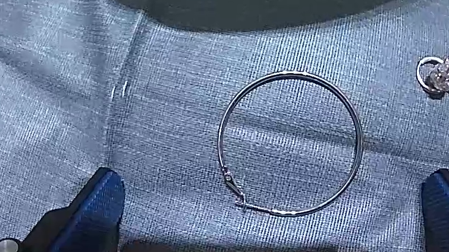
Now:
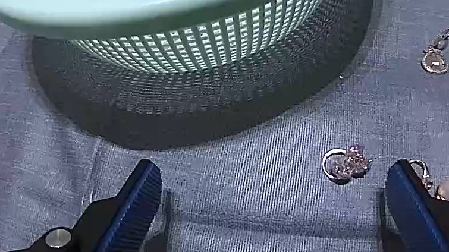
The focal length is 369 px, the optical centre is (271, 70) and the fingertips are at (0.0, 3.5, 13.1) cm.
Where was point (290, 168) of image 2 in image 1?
[382, 70]
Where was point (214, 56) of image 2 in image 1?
out of view
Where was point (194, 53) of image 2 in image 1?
out of view
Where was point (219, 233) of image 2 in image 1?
[294, 143]
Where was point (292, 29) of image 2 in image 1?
out of view
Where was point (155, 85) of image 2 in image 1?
out of view
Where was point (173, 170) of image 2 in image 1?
[240, 60]
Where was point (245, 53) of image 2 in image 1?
out of view
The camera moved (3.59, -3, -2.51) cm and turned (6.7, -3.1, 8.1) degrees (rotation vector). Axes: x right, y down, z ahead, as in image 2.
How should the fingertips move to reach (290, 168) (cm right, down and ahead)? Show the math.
Match in image 1: (382, 70)
Lens distortion: small
Corrected for the turn = (382, 70) rotated by (-6.7, 3.1, -8.1) degrees = (407, 96)
Shift in x = 407 - 290 = 117 px
Pixels from centre = 407 - 271 = 136 px
Depth = (focal length · move right - pixels from centre · move ahead) / shift = (369 · 3.59 - 136 · (-2.51)) / 117 = (1324.71 - (-341.36)) / 117 = 1666.07 / 117 = 14.2 cm
Right of the camera = (x - centre x) · depth / focal length = (290 - 271) · 14.2 / 369 = 0.7 cm
Down from the camera = (y - centre y) · depth / focal length = (168 - 70) · 14.2 / 369 = 3.8 cm
Offset = (right, down, depth) - fingertips = (0.7, 3.8, 14.2) - (0.0, 3.5, 13.1) = (0.7, 0.3, 1.1) cm
If I closed now, would that point be between the fingertips? maybe
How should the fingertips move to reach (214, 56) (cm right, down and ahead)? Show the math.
Match in image 1: out of view, so can't triangulate
Estimated depth ≈ 14.4 cm
Right of the camera = (x - centre x) · depth / focal length = (214 - 271) · 14.4 / 369 = -2.2 cm
Down from the camera = (y - centre y) · depth / focal length = (56 - 70) · 14.4 / 369 = -0.5 cm
Offset = (right, down, depth) - fingertips = (-2.2, -0.5, 14.4) - (0.0, 3.5, 13.1) = (-2.2, -4.0, 1.3) cm
If I closed now, would that point be between the fingertips? no
